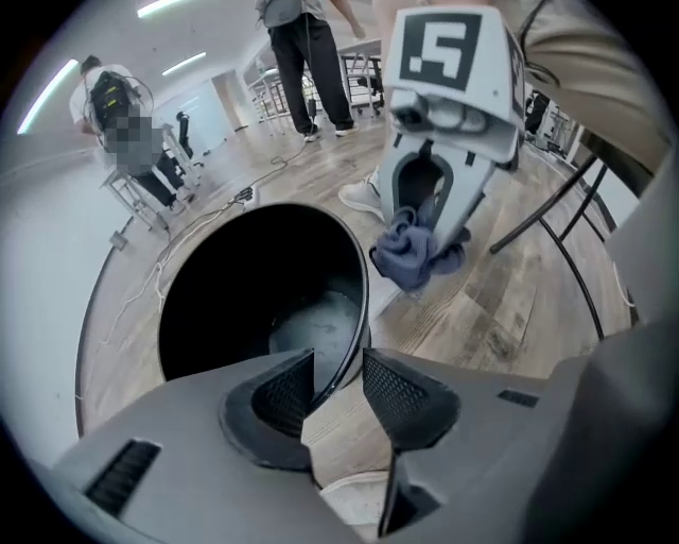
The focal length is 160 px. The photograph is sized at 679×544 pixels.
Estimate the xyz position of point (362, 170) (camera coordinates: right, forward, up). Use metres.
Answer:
(0.104, 0.685, 0.480)

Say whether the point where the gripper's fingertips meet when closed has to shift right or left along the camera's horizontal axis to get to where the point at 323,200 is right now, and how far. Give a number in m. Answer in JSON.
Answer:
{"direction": "left", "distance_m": 0.077}

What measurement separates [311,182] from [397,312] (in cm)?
68.7

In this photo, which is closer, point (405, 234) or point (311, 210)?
point (405, 234)

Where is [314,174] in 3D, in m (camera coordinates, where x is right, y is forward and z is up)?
(-0.132, 0.740, 0.493)

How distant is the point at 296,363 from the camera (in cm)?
8.8

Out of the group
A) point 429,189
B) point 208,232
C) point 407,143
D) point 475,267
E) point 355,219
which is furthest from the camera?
point 208,232

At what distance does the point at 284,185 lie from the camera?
73.9 cm

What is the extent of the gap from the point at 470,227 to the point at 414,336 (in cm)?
39.0

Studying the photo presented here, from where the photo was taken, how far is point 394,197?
0.463ft

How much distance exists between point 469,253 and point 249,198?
2.964 feet

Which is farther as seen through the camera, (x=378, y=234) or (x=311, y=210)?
(x=378, y=234)

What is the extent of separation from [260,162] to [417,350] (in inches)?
61.05

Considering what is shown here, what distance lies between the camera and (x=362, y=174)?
662 millimetres

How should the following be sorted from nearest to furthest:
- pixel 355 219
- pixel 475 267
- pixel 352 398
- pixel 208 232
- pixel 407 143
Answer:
pixel 407 143, pixel 352 398, pixel 475 267, pixel 355 219, pixel 208 232

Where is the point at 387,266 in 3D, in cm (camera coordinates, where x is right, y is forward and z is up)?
(4.4, 14.6, 0.5)

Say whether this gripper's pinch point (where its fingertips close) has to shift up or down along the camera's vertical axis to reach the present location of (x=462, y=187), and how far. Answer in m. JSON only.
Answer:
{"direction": "up", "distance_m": 0.115}

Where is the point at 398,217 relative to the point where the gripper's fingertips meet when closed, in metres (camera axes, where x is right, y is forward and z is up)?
(0.045, 0.028, 0.103)

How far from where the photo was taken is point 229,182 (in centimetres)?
99.6

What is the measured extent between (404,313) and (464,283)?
6.86 inches

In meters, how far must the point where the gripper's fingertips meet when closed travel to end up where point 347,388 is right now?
0.231

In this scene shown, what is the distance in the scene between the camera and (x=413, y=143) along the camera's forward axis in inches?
4.29

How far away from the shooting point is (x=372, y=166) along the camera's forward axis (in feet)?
2.284

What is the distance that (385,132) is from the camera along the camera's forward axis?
1003 millimetres

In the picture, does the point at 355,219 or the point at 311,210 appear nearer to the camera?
the point at 311,210

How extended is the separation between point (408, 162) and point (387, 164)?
2.2cm

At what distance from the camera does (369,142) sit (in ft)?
2.934
